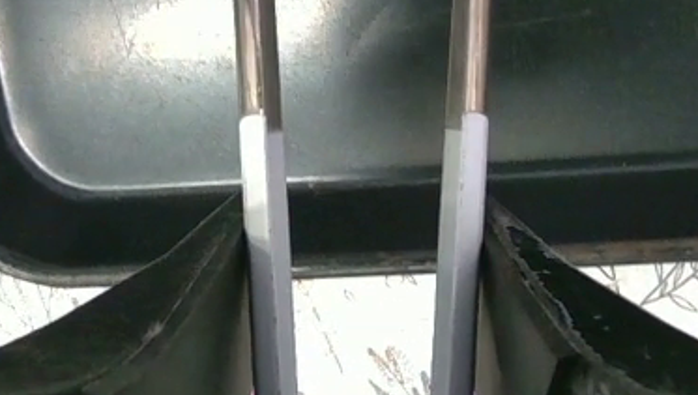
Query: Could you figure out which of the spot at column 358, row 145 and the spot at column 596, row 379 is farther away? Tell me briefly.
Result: Farther: the spot at column 358, row 145
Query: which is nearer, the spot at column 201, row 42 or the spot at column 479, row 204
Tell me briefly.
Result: I'd say the spot at column 479, row 204.
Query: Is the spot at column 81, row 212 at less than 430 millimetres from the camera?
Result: Yes
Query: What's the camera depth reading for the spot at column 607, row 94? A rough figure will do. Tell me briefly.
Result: The depth is 196 millimetres.
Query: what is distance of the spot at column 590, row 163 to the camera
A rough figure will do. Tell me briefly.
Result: Approximately 203 millimetres.
